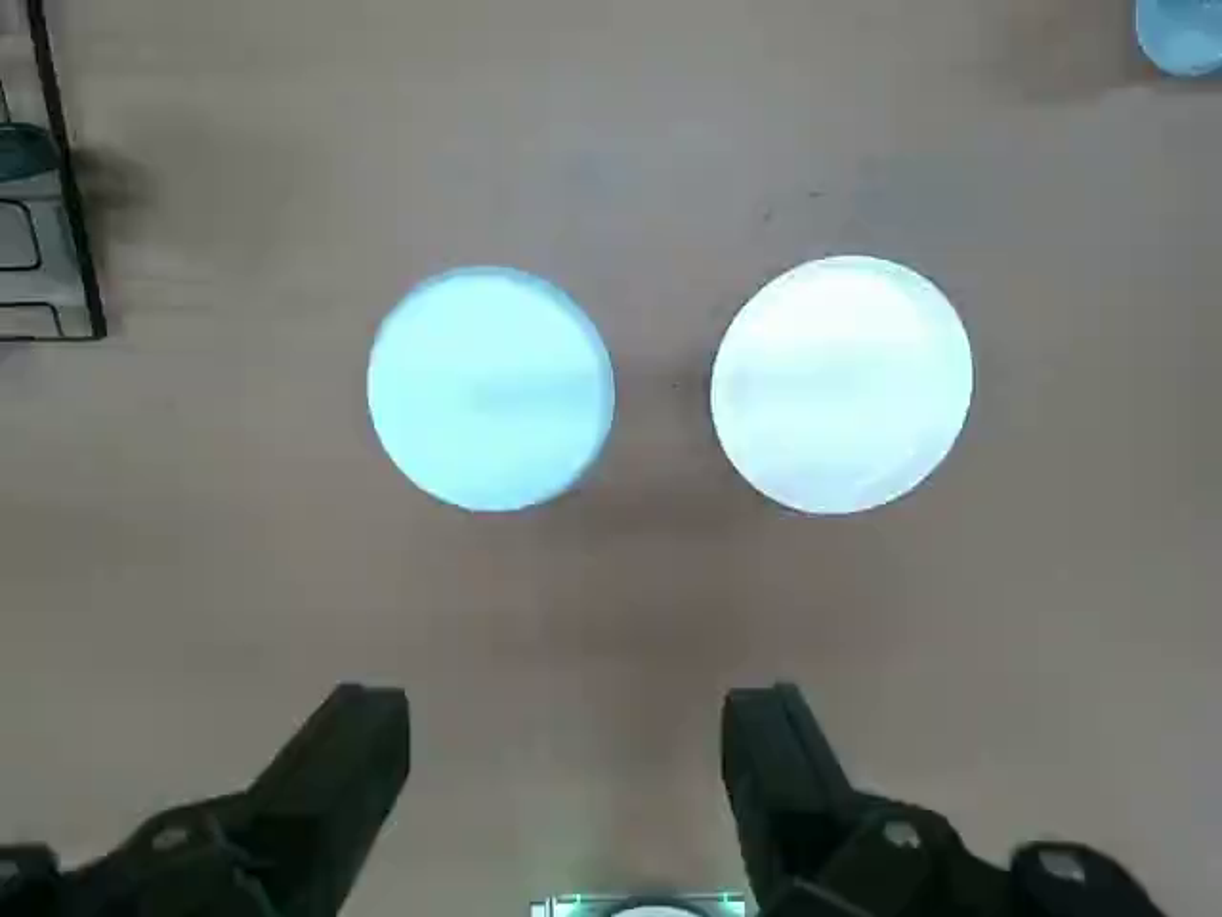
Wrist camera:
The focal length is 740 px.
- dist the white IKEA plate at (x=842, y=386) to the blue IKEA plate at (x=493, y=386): 0.246m
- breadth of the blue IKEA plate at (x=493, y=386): 0.174m
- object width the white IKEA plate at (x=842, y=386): 0.182m
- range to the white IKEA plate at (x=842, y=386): 0.522m
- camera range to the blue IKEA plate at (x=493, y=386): 0.514m
